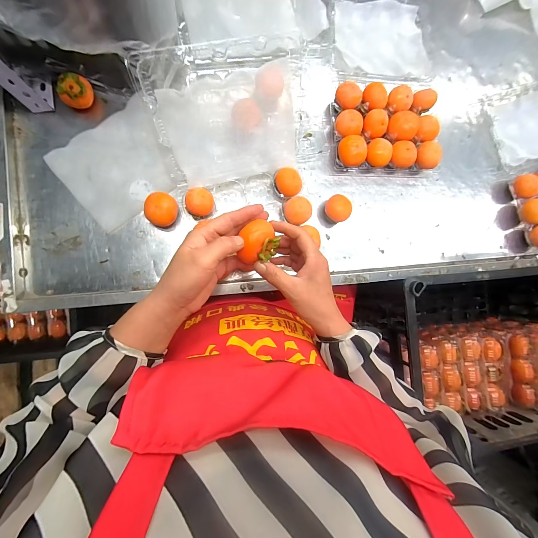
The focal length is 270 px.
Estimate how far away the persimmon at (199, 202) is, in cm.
45.0
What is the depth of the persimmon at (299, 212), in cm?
47.3
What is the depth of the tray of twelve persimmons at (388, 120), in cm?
51.1
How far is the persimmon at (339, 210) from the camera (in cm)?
48.8
